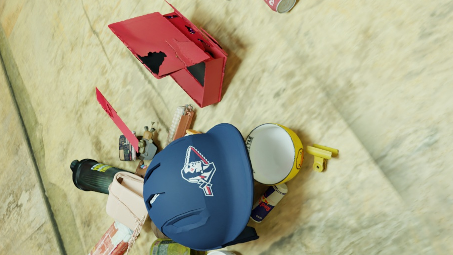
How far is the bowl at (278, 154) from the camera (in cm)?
87.4
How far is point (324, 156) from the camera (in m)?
0.809
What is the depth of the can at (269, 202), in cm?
90.6
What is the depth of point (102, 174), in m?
1.229
